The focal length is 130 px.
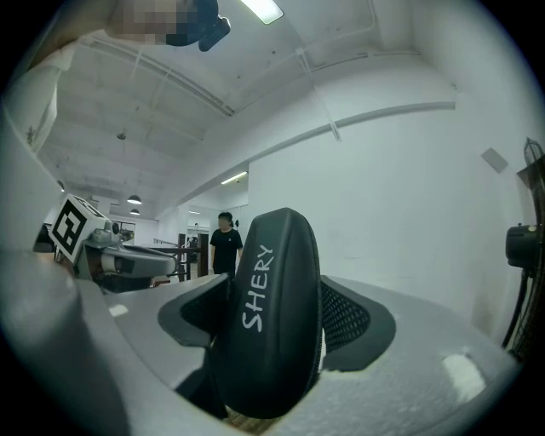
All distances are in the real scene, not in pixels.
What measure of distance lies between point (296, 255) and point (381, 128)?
1202 millimetres

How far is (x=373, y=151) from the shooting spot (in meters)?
0.722

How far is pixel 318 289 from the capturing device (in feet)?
0.284

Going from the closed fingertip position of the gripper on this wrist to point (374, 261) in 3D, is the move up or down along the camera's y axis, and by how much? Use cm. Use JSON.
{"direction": "down", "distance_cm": 23.2}

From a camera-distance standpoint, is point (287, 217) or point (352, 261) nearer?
point (287, 217)

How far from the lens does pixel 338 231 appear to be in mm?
815

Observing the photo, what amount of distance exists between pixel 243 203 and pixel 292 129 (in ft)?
9.073

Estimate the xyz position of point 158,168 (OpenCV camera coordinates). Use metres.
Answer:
(-3.632, -1.481, 3.150)

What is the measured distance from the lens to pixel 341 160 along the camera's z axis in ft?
2.798

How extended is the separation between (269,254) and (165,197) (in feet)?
17.140

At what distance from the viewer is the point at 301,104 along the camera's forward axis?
1.070 meters

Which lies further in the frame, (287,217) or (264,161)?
(264,161)

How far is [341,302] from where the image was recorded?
6.6 centimetres

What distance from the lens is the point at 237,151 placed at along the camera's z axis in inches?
59.87

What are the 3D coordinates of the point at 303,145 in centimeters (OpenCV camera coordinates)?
(26.7, -62.2, 105.3)

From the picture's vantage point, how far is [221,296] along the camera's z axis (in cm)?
8.7

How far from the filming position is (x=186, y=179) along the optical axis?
2.508 m

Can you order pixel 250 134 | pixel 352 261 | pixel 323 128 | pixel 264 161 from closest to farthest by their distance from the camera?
1. pixel 352 261
2. pixel 323 128
3. pixel 264 161
4. pixel 250 134

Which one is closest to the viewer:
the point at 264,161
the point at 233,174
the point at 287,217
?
the point at 287,217

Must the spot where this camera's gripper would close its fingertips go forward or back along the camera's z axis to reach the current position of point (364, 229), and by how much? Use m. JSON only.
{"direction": "forward", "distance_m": 0.614}

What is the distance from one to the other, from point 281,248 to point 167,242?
5471 millimetres

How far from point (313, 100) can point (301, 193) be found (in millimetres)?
965

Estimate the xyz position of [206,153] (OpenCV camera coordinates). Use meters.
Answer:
(-1.232, -1.126, 2.086)

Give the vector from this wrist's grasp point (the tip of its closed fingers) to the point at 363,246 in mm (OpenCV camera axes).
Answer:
(573, 147, 602)

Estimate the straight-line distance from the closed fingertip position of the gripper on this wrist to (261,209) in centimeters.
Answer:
111.8

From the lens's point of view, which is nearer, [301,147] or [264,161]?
[301,147]

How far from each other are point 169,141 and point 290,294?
3.730 metres
